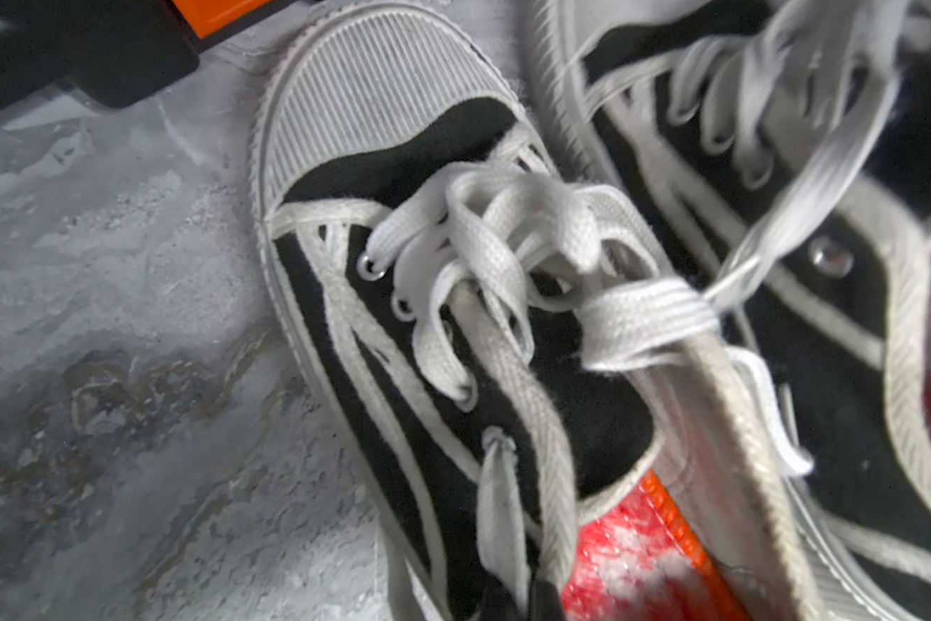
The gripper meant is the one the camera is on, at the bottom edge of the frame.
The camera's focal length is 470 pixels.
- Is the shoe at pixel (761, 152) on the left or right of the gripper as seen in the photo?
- right
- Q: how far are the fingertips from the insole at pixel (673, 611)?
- 40 mm
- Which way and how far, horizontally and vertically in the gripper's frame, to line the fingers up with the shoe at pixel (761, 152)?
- right: 62 mm, up: 74 mm
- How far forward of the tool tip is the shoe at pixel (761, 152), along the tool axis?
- 70 mm
